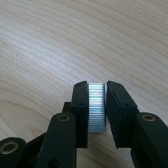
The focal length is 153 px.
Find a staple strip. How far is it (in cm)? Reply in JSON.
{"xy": [96, 106], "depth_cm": 9.6}
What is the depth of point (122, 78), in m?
0.125
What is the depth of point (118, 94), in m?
0.083
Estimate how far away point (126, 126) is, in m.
0.074
